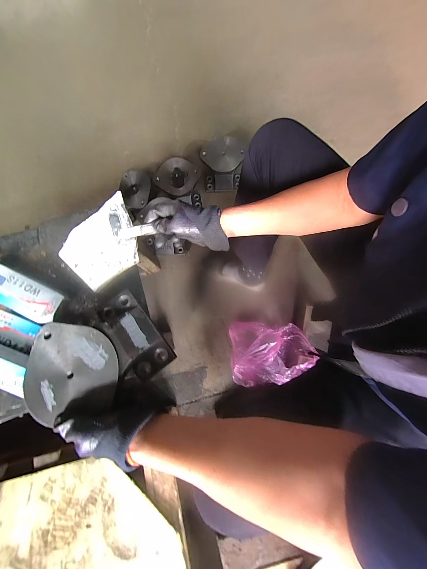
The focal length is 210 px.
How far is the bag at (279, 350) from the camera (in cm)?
61.4
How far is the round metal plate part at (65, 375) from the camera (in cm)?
29.5
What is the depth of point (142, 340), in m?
0.312
